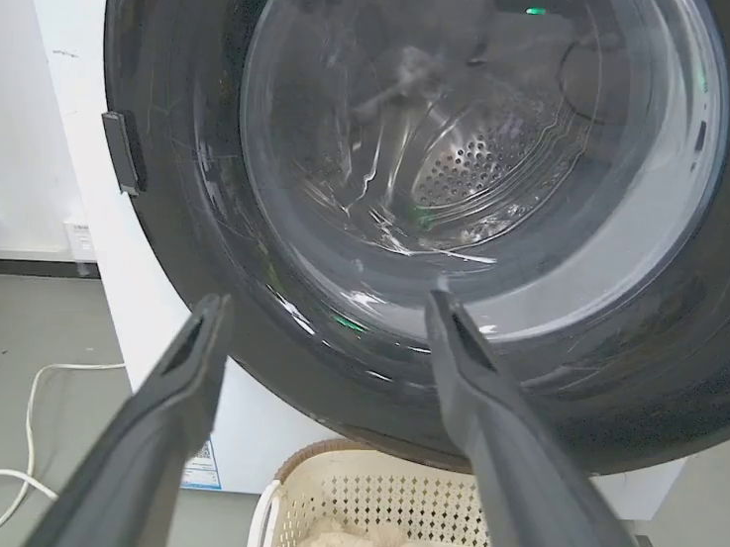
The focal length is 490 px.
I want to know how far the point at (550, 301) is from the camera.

43.6 centimetres

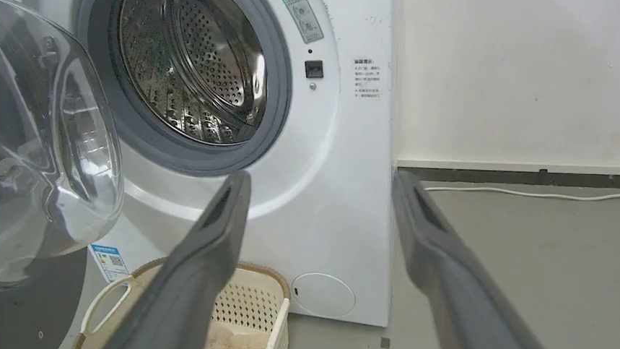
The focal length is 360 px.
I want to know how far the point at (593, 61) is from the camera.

80.4 centimetres

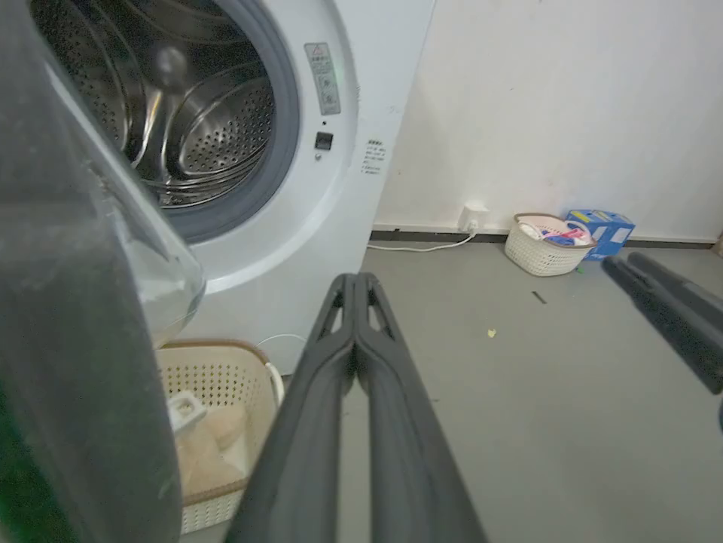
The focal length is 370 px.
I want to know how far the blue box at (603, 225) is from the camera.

142.4 centimetres

